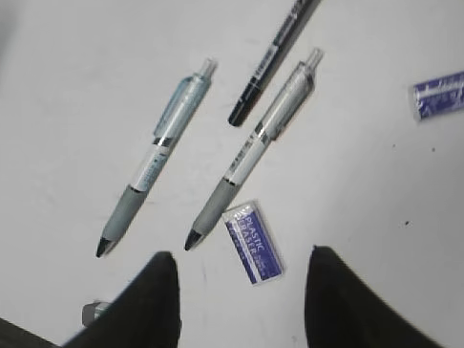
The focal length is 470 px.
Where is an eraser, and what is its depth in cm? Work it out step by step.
Pixel: (243, 222)
Opposite edges: (238, 207), (268, 279)
Size in pixels = sqrt((268 - 238)^2 + (279 - 207)^2) = 78 px
True size: about 4.6 cm
Distance from the camera = focal length * true size / size in pixels = 470 * 4.6 / 78 = 27.7 cm
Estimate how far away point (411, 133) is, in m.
0.259
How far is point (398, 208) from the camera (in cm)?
26.6
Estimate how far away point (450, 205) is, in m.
0.261
